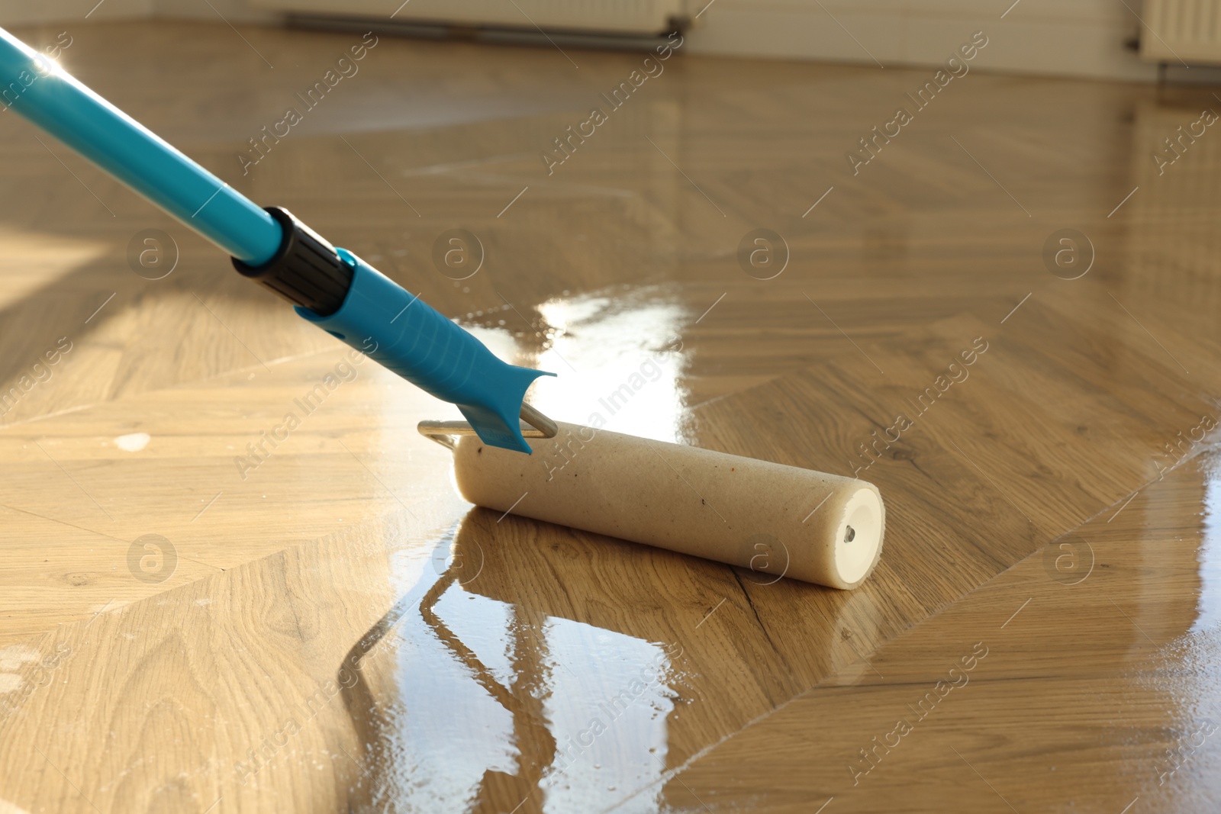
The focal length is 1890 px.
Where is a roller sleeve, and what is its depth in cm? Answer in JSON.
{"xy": [685, 503], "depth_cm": 100.2}
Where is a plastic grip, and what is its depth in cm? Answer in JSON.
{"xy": [429, 352], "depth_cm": 88.2}
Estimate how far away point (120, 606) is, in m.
0.97
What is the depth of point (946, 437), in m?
1.19
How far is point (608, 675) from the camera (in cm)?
91.7
